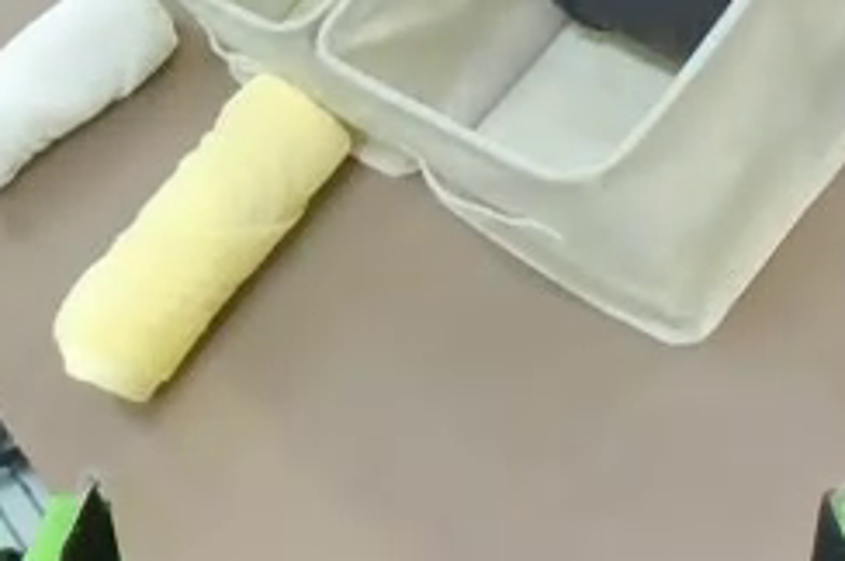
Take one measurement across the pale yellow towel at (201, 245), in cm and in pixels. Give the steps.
True size: about 7.5 cm
Edges: (147, 201), (244, 280)
Apparent size = sqrt((244 - 147)^2 + (280 - 201)^2) = 125 px
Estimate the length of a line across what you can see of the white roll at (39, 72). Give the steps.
True size: about 8.0 cm
Edges: (14, 40), (78, 122)
Apparent size = sqrt((78 - 14)^2 + (122 - 40)^2) = 104 px
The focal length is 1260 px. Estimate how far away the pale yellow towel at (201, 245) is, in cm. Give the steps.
Distance from the camera = focal length * true size / apparent size = 1260 * 7.5 / 125 = 75.6 cm
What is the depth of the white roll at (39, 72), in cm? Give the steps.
Distance from the camera = focal length * true size / apparent size = 1260 * 8.0 / 104 = 96.9 cm
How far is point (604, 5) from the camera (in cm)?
70.6
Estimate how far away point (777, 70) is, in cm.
56.1
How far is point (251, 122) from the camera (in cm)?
75.8
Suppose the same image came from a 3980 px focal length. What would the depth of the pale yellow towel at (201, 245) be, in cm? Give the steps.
Distance from the camera = focal length * true size / apparent size = 3980 * 7.5 / 125 = 238.8 cm
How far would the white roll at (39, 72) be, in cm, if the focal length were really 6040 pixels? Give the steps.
Distance from the camera = focal length * true size / apparent size = 6040 * 8.0 / 104 = 464.6 cm
